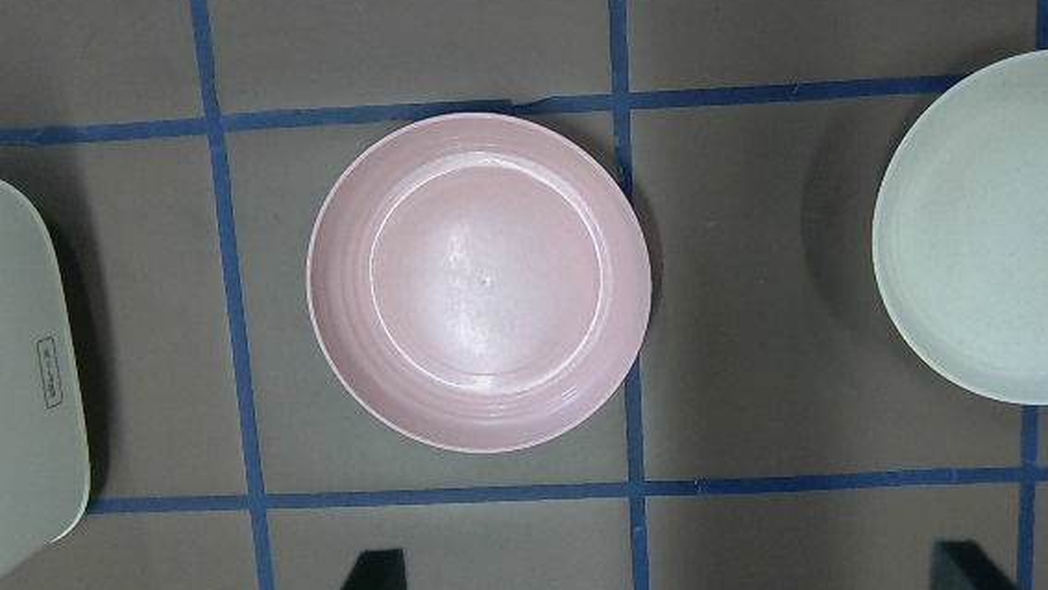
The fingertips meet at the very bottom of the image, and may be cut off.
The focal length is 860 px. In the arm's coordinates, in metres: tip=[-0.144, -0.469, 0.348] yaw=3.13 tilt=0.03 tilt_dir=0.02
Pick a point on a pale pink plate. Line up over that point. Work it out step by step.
Pale pink plate: pixel (477, 261)
Spot straight below the gripper: (637, 285)
Error right in the image ≈ -0.097 m
Error up in the image ≈ 0.016 m
Image right, in the arm's axes = (cos(yaw), sin(yaw)) = (cos(3.13), sin(3.13)) = (-1.000, 0.012)
Image up, in the arm's axes = (-sin(yaw), cos(yaw)) = (-0.012, -1.000)
Move = error right · image right + error up · image up = -0.097 · (-1.000, 0.012) + 0.016 · (-0.012, -1.000) = (0.097, -0.017) m
New position = tip + move = (-0.144, -0.469) + (0.097, -0.017) = (-0.047, -0.486) m
Length of the move = √(0.097² + (-0.017)²) = 0.098 m
Already lined up (within 0.02 m)? 0.098 ≥ 0.02, so no
